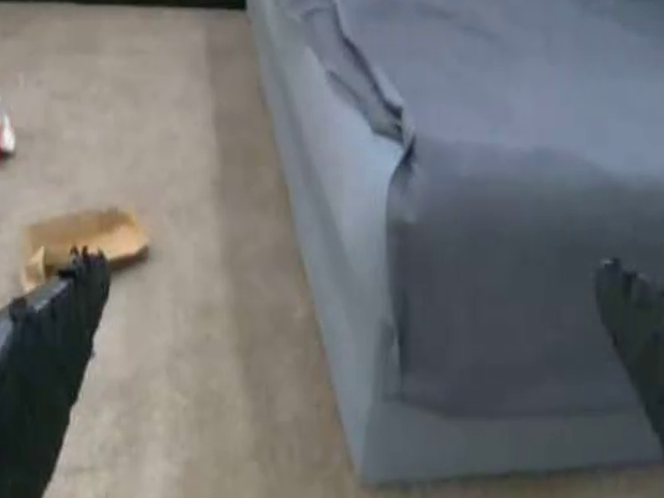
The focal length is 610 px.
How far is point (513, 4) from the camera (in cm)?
84.6
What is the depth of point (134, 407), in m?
0.723
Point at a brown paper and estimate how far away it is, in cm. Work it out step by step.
Location: (109, 230)
Edges: (24, 258), (140, 228)
Size in pixels = sqrt((140 - 24)^2 + (258 - 228)^2) = 120 px
Actual size ≈ 16.8 cm
Distance from the camera = focal length * actual size / size in pixels = 610 * 16.8 / 120 = 85.4 cm
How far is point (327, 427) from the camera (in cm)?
73.2
